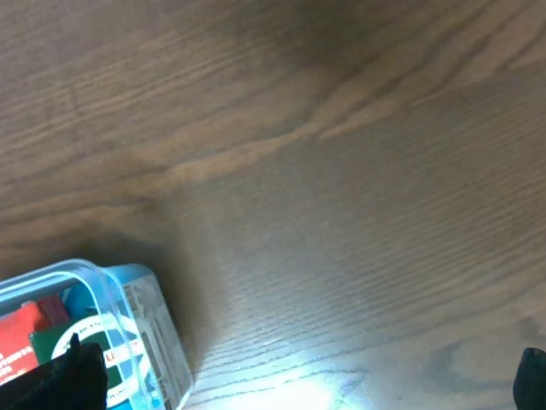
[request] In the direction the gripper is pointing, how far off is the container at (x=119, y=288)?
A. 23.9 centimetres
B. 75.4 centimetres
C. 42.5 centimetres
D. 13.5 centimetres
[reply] D. 13.5 centimetres
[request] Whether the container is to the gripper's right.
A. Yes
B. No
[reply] B. No
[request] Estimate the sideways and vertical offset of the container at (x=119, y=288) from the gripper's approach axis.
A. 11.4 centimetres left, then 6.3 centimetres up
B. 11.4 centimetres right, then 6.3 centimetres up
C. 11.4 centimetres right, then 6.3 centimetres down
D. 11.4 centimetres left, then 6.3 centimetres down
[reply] D. 11.4 centimetres left, then 6.3 centimetres down
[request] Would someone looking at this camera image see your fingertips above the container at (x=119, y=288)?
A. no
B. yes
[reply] A. no
